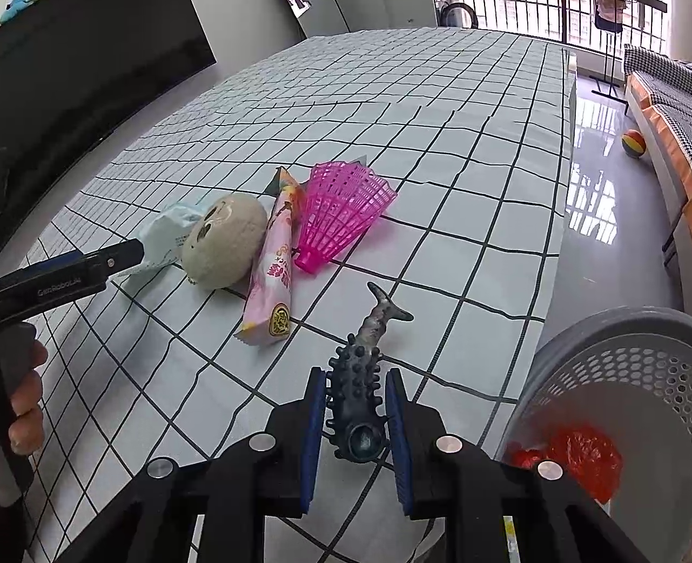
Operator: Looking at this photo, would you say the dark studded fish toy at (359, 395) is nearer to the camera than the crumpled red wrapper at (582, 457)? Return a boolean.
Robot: True
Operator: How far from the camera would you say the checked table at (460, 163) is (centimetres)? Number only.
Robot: 25.3
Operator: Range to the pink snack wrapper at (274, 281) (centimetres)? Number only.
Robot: 17.9
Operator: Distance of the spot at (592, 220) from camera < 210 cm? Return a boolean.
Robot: True
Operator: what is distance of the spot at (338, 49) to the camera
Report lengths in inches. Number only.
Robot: 26.4
